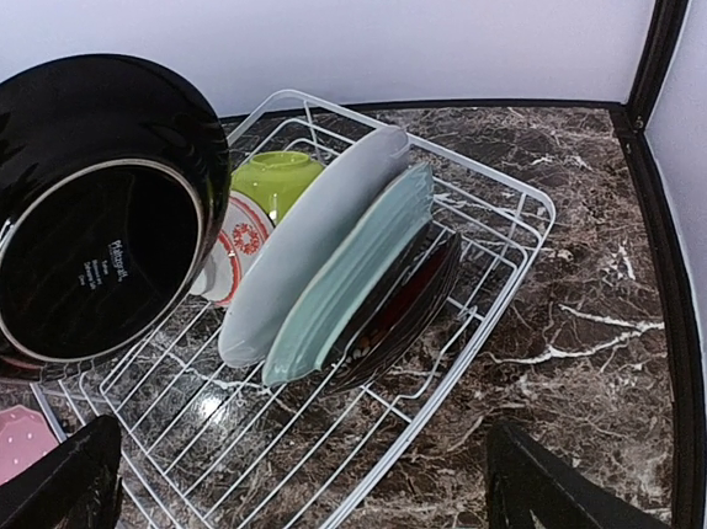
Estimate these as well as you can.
To get the rack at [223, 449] straight ahead of the gripper, up or down in its camera view? Tell me briefly.
=> Should be down.
The rack, left or right of the fingertips, and how much, in centimeters? Tell me briefly.
=> Something like 7.6 centimetres left.
Tell me whether the plate at [333, 203] sits left of the fingers. Reply YES or NO.
=> NO.
Looking through the gripper camera, what's the vertical distance between the gripper's aim line and the plate at [333, 203], in centimeters? Tell me briefly.
=> 0.6 centimetres up relative to the gripper axis.
